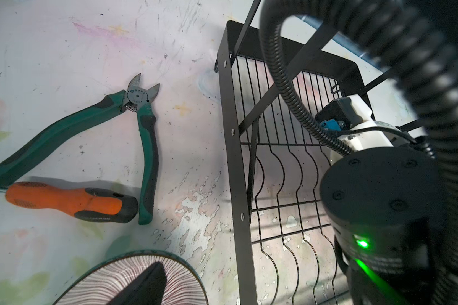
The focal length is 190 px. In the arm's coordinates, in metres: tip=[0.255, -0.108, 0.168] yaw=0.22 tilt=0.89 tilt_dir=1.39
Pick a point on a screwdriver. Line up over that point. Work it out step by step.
Screwdriver: at (71, 199)
Spot straight below the gripper: (195, 246)
Offset right in the picture ≈ -0.122 m
Offset up in the picture ≈ 0.046 m
Picture right, in the arm's axes = (cos(yaw), sin(yaw)) = (cos(0.22), sin(0.22)) = (0.976, 0.218)
Picture up, in the arm's axes = (-sin(yaw), cos(yaw)) = (-0.218, 0.976)
Move = offset right · picture right + offset up · picture up = -0.122 · (0.976, 0.218) + 0.046 · (-0.218, 0.976) = (-0.129, 0.018) m
New position = tip + move = (0.255, -0.108) + (-0.129, 0.018) = (0.126, -0.090) m
Length of the move = √((-0.129)² + 0.018²) = 0.130 m
Lined up to begin with (within 0.02 m)? 0.130 ≥ 0.02, so no
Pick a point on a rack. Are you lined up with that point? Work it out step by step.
Rack: at (236, 152)
Spot straight below the gripper: (195, 246)
Offset right in the picture ≈ 0.026 m
Offset up in the picture ≈ 0.100 m
Picture right, in the arm's axes = (cos(yaw), sin(yaw)) = (cos(0.22), sin(0.22)) = (0.976, 0.218)
Picture up, in the arm's axes = (-sin(yaw), cos(yaw)) = (-0.218, 0.976)
Move = offset right · picture right + offset up · picture up = 0.026 · (0.976, 0.218) + 0.100 · (-0.218, 0.976) = (0.004, 0.103) m
New position = tip + move = (0.255, -0.108) + (0.004, 0.103) = (0.259, -0.005) m
Length of the move = √(0.004² + 0.103²) = 0.103 m
Lined up (within 0.02 m)? 0.103 ≥ 0.02, so no
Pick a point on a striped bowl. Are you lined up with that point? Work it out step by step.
Striped bowl: at (182, 284)
Spot straight below the gripper: (195, 246)
Offset right in the picture ≈ -0.018 m
Offset up in the picture ≈ -0.027 m
Picture right, in the arm's axes = (cos(yaw), sin(yaw)) = (cos(0.22), sin(0.22)) = (0.976, 0.218)
Picture up, in the arm's axes = (-sin(yaw), cos(yaw)) = (-0.218, 0.976)
Move = offset right · picture right + offset up · picture up = -0.018 · (0.976, 0.218) + (-0.027) · (-0.218, 0.976) = (-0.012, -0.030) m
New position = tip + move = (0.255, -0.108) + (-0.012, -0.030) = (0.243, -0.138) m
Length of the move = √((-0.012)² + (-0.030)²) = 0.032 m
Lined up (within 0.02 m)? 0.032 ≥ 0.02, so no
